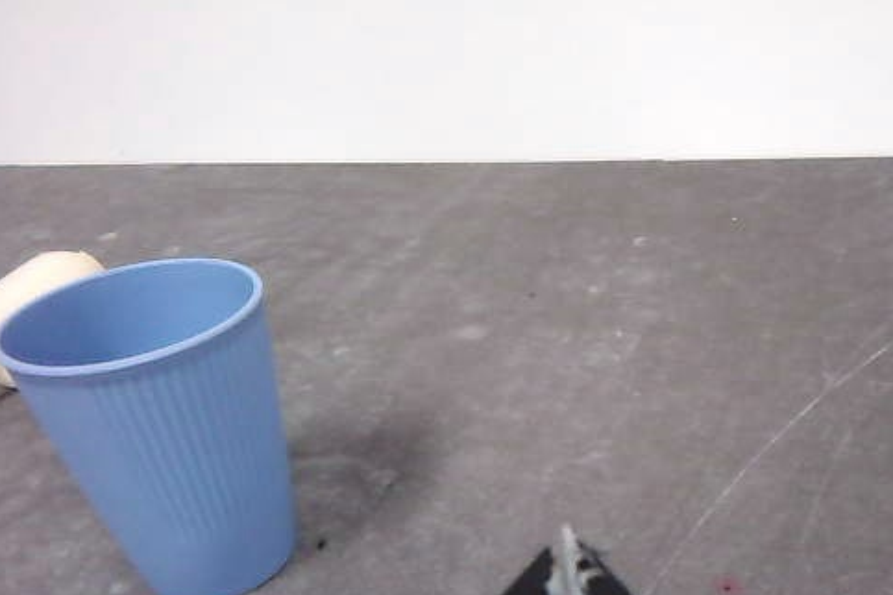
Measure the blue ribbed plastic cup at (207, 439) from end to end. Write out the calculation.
Physical span ≈ 12.2 cm
Opposite edges: (99, 275), (286, 559)
Span in the image = √((286 - 99)² + (559 - 275)²) = 340 px
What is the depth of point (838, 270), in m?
0.514
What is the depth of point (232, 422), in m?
0.269
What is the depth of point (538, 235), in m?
0.604
